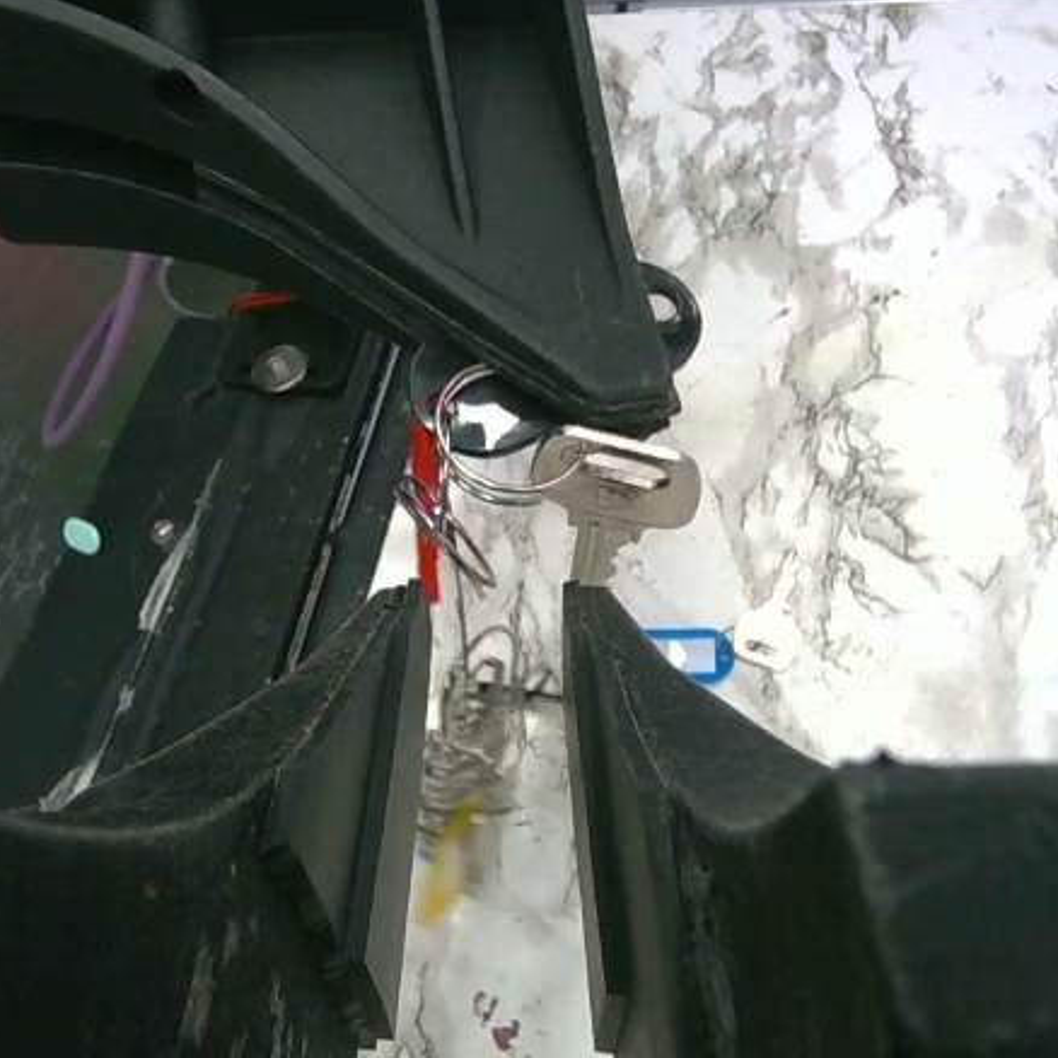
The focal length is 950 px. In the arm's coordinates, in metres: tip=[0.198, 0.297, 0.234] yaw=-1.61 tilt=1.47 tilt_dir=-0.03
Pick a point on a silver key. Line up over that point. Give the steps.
Silver key: at (626, 489)
Going straight down, the gripper lands at: (598, 891)
Gap right in the image ≈ 0.023 m
Gap up in the image ≈ 0.007 m
Image right, in the arm's axes = (cos(yaw), sin(yaw)) = (cos(-1.61), sin(-1.61)) = (-0.039, -0.999)
Image up, in the arm's axes = (-sin(yaw), cos(yaw)) = (0.999, -0.039)
Move = gap right · image right + gap up · image up = 0.023 · (-0.039, -0.999) + 0.007 · (0.999, -0.039) = (0.006, -0.023) m
Target = tip + move = (0.198, 0.297) + (0.006, -0.023) = (0.204, 0.274) m
Length of the move = √(0.006² + (-0.023)²) = 0.024 m
Lined up already (within 0.02 m)? 0.024 ≥ 0.02, so no
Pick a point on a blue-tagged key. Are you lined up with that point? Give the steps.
Blue-tagged key: at (701, 653)
Going straight down, the gripper lands at: (598, 891)
Gap right in the image ≈ 0.045 m
Gap up in the image ≈ 0.085 m
Image right, in the arm's axes = (cos(yaw), sin(yaw)) = (cos(-1.61), sin(-1.61)) = (-0.039, -0.999)
Image up, in the arm's axes = (-sin(yaw), cos(yaw)) = (0.999, -0.039)
Move = gap right · image right + gap up · image up = 0.045 · (-0.039, -0.999) + 0.085 · (0.999, -0.039) = (0.083, -0.048) m
Target = tip + move = (0.198, 0.297) + (0.083, -0.048) = (0.281, 0.249) m
Length of the move = √(0.083² + (-0.048)²) = 0.096 m
Lined up (within 0.02 m)? 0.096 ≥ 0.02, so no
